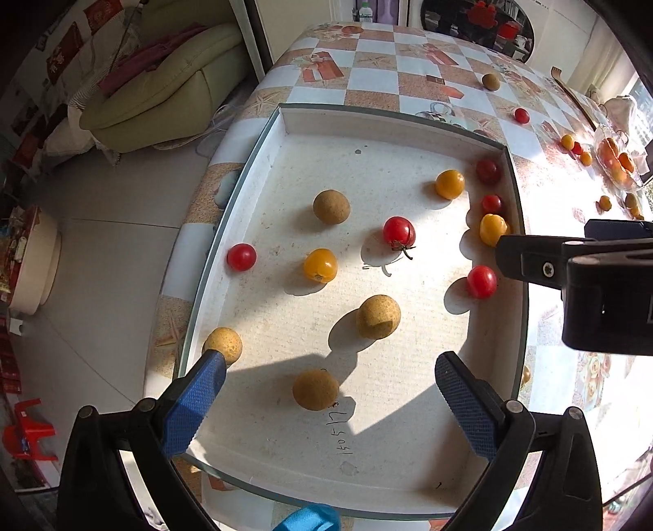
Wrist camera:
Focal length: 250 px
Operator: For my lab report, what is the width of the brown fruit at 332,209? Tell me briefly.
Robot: Around 25 millimetres across.
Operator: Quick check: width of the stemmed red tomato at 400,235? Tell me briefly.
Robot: roughly 22 millimetres
